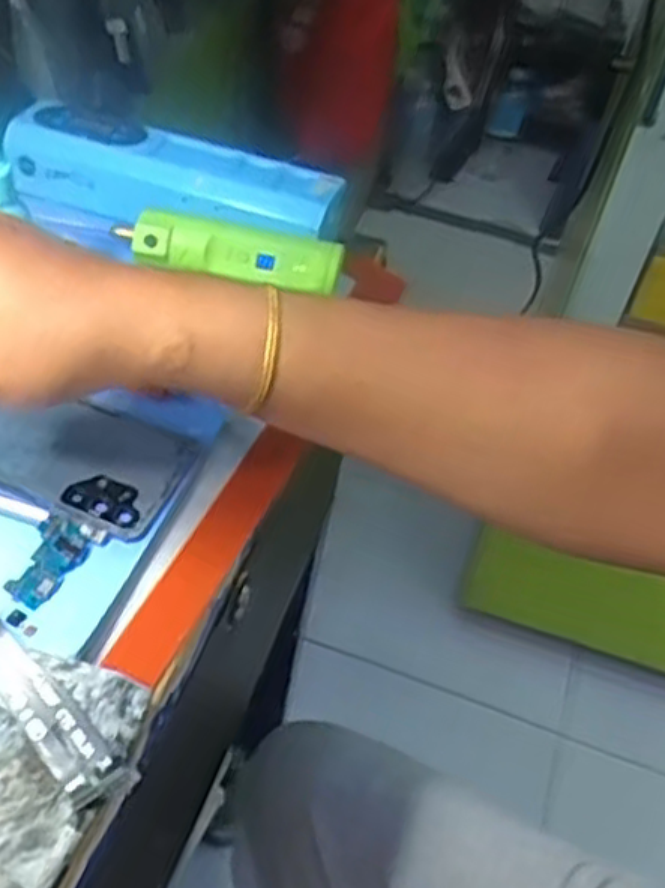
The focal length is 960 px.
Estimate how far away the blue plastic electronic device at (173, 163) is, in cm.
57.9
